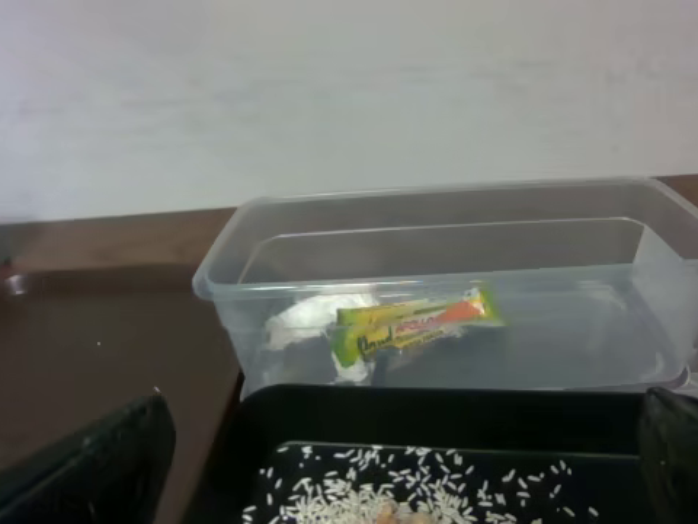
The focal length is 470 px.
Moving straight along its axis, the tool tip reaches the level of the dark brown tray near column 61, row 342 after 25 centimetres.
The off-center distance of the dark brown tray from the gripper centerline is 28 centimetres left.
